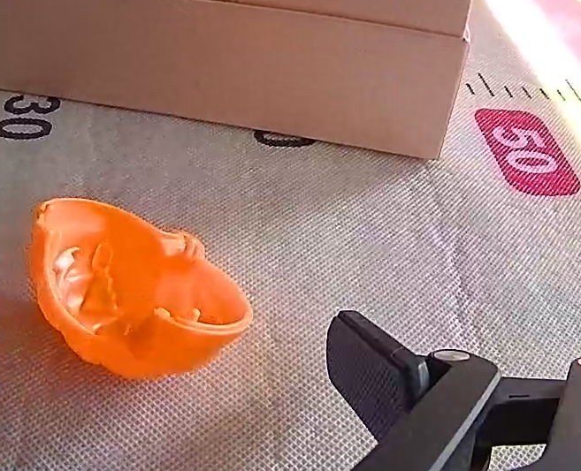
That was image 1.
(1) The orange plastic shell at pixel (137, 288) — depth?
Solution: Depth: 13.7 centimeters.
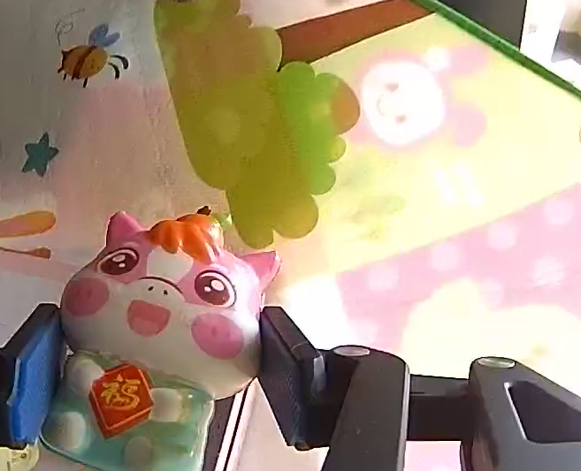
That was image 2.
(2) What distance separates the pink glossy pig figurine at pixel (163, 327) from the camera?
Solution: Estimated at 12.9 centimeters.
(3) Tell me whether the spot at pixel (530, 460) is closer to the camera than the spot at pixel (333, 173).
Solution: Yes.
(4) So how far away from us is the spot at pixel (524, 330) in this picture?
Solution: I'd say 41.0 centimeters.
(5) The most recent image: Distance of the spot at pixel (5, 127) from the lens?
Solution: 63.3 centimeters.
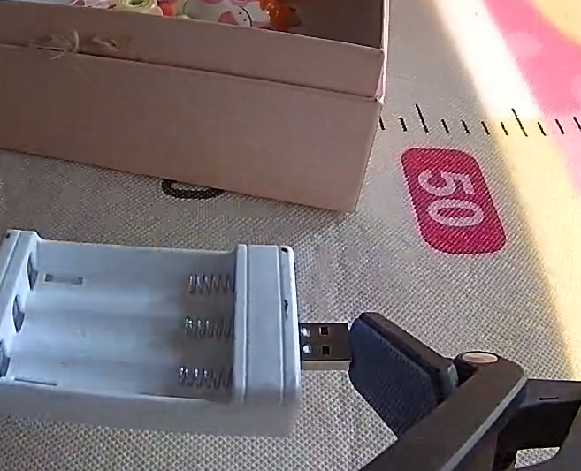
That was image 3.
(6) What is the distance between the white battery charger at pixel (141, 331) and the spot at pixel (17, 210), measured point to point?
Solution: Estimated: 12.5 centimeters.
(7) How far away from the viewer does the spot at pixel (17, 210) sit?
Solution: Approximately 22.7 centimeters.
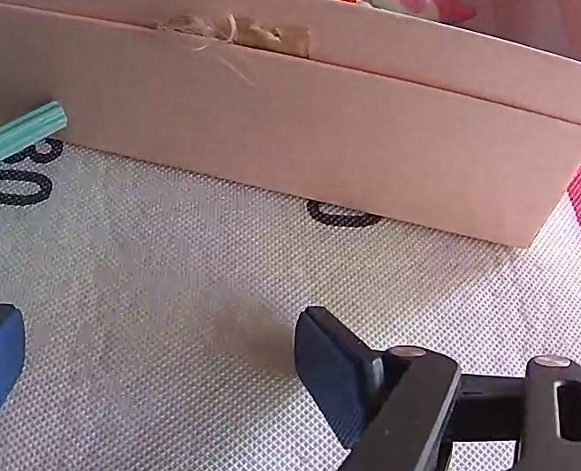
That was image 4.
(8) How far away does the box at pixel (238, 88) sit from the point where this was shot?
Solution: I'd estimate 17.2 centimeters.
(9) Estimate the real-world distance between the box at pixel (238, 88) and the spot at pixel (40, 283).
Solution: Straight line: 7.6 centimeters.
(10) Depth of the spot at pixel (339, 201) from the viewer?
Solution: It's roughly 19.8 centimeters from the lens.
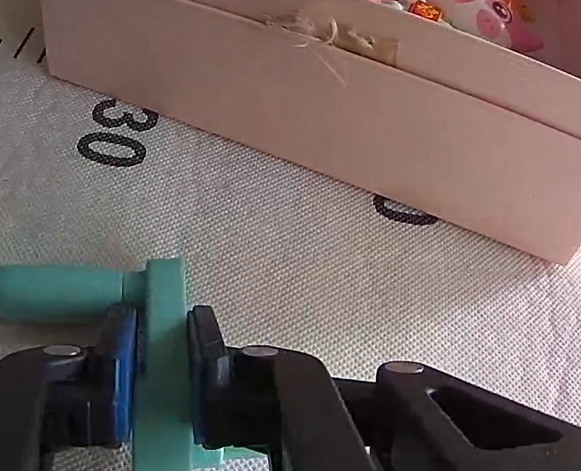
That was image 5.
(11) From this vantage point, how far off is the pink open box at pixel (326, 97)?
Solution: About 19.7 centimeters from the camera.
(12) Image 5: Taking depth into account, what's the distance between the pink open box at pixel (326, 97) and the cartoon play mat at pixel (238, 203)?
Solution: I'd say 4.4 centimeters.
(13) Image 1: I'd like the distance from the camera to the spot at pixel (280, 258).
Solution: Around 20.4 centimeters.
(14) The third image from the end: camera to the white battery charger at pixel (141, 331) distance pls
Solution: Close to 12.7 centimeters.
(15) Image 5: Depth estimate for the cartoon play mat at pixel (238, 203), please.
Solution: Around 21.1 centimeters.
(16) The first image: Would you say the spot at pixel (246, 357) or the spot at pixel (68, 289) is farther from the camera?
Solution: The spot at pixel (246, 357) is the farther one.
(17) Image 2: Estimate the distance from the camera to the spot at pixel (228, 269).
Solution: The spot at pixel (228, 269) sits about 13.9 centimeters away.
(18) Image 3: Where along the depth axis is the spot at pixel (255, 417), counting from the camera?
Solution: Maybe 11.7 centimeters.
